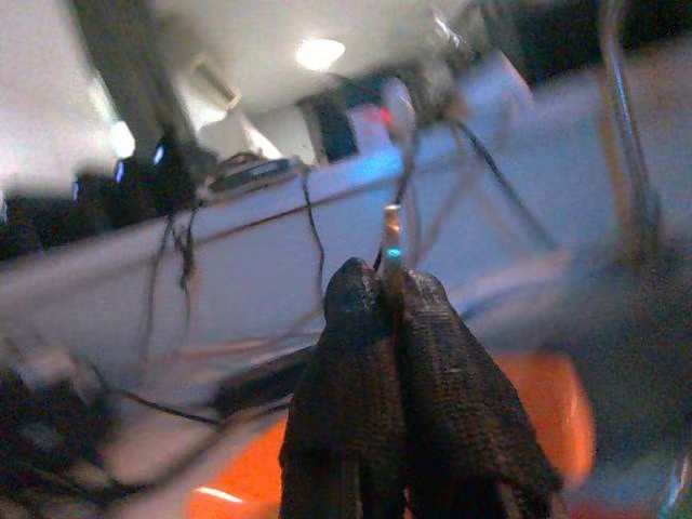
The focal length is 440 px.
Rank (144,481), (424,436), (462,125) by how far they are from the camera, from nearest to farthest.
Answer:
1. (424,436)
2. (144,481)
3. (462,125)

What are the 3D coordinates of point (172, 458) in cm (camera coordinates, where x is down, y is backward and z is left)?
(18.6, -40.5, 16.8)

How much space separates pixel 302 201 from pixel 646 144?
402mm

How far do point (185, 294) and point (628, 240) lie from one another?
52.0cm

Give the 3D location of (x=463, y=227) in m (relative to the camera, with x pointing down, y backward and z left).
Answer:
(-0.039, -0.524, -0.134)

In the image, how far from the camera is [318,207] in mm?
508

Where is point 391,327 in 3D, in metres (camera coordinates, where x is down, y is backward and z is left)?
(0.012, -0.075, -0.007)

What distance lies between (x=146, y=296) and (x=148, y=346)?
63 mm

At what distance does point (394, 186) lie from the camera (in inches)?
19.58

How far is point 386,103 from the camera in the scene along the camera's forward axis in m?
0.537

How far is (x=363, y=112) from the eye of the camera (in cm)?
55.2

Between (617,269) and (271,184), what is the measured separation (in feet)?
1.362

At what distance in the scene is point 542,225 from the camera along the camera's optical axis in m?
0.520

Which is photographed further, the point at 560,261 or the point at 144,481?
the point at 560,261

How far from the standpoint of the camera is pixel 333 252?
0.521 metres

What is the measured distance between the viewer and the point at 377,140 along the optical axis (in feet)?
1.804

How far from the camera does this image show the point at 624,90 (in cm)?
46.1

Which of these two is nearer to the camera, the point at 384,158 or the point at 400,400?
the point at 400,400

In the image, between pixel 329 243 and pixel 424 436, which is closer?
pixel 424 436

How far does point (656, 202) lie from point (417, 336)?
57.8 cm

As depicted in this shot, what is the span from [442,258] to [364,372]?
47.8 centimetres

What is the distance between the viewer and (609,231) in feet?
1.703

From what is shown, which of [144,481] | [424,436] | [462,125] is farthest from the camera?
[462,125]
